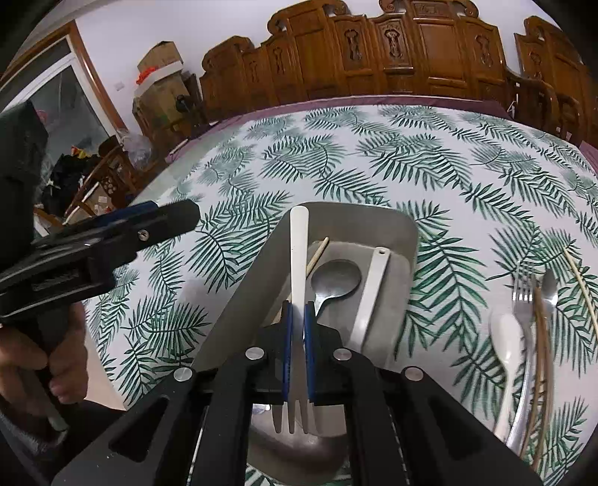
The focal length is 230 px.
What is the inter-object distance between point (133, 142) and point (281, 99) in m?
1.229

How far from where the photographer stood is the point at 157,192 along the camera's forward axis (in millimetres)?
592

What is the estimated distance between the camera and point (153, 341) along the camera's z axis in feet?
0.765

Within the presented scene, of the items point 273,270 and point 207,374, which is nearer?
point 207,374

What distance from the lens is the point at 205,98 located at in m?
1.508

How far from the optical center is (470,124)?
337mm

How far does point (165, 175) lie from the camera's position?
681mm

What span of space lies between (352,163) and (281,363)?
1.084ft

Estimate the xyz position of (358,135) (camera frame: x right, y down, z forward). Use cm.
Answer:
(12.1, -23.1, 40.2)

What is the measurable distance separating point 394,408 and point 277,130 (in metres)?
0.632

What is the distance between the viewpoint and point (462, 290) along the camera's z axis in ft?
0.539

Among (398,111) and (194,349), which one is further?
(398,111)

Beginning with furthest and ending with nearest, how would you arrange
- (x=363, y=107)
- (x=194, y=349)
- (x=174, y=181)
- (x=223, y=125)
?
(x=223, y=125) > (x=174, y=181) > (x=363, y=107) > (x=194, y=349)

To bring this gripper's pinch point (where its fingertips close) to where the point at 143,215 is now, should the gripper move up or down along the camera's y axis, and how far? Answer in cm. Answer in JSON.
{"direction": "up", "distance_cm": 5.5}

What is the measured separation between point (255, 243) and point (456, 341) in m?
0.245

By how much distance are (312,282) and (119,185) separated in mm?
1266

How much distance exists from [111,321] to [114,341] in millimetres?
52

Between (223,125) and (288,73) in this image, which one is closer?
(288,73)

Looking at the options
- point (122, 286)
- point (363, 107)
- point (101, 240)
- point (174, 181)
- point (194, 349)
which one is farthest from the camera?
point (174, 181)

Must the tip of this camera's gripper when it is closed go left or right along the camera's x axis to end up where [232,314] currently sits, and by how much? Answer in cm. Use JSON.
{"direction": "left", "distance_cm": 5.2}

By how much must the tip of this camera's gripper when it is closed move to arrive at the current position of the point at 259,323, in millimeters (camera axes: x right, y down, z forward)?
(-35, 27, 70)

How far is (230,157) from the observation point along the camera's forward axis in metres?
0.534

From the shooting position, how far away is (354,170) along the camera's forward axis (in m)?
0.326

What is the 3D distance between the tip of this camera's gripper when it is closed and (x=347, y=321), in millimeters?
71

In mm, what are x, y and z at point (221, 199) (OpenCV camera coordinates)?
(-139, -95, 395)

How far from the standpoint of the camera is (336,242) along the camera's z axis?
24.2 cm

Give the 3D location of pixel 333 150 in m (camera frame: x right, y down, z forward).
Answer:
(0.065, -0.186, 0.387)
